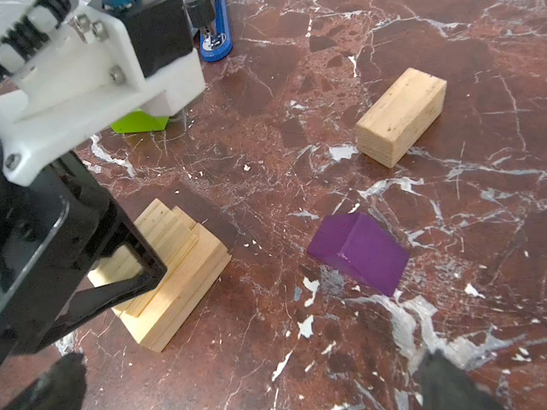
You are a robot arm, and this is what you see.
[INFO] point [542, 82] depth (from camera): 25 cm
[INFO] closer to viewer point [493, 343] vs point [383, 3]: point [493, 343]
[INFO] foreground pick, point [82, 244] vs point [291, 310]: point [82, 244]
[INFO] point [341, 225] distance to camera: 22 cm
